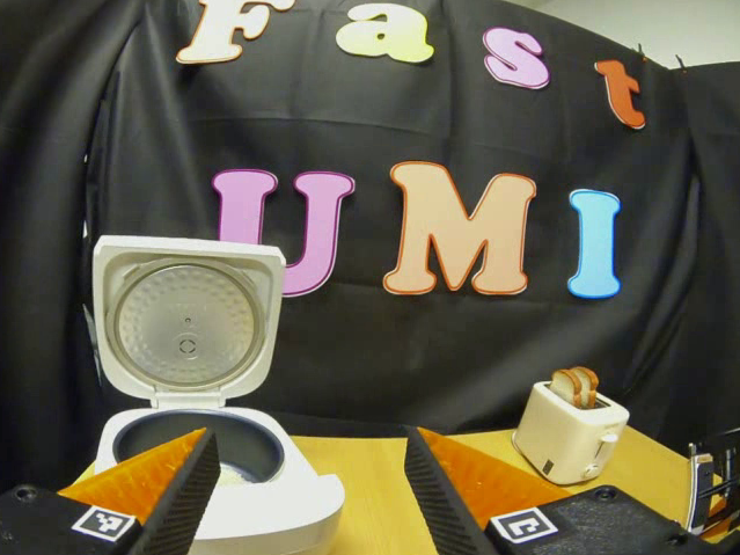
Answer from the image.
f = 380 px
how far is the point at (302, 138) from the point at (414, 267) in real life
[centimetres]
About 38.8 cm
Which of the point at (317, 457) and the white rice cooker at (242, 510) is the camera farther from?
The point at (317, 457)
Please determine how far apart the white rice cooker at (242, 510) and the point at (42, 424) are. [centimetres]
About 62.8 cm
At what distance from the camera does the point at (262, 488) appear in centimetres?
About 24.4 cm
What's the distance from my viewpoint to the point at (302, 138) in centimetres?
About 73.0 cm
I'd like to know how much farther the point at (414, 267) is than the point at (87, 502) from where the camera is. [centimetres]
About 69.4 cm
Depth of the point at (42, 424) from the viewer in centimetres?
About 46.7 cm
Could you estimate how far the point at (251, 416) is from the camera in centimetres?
About 44.3 cm
